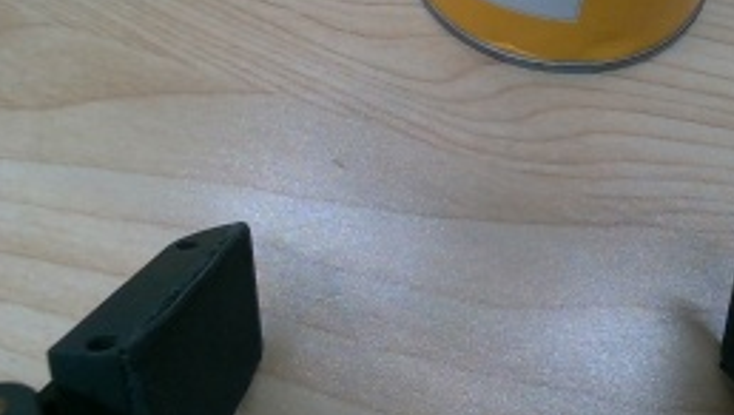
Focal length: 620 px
Which is at a greater distance from the camera, the surface at (x=243, y=137) or the surface at (x=527, y=322)?
Answer:
the surface at (x=243, y=137)
Find the distance between the surface at (x=527, y=29) and the camera. Use metres.
Answer:
0.12 meters
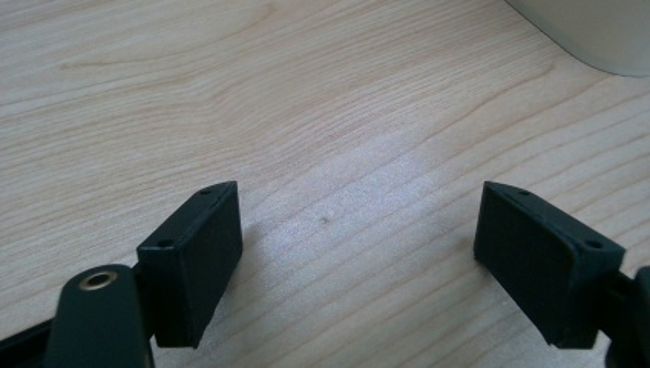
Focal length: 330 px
Which is at a greater distance from the camera, the surface at (x=465, y=206) or the surface at (x=121, y=266)?
Answer:
the surface at (x=465, y=206)
Find the distance between the surface at (x=569, y=325) and the camera. Use metres.
Answer:
0.07 meters
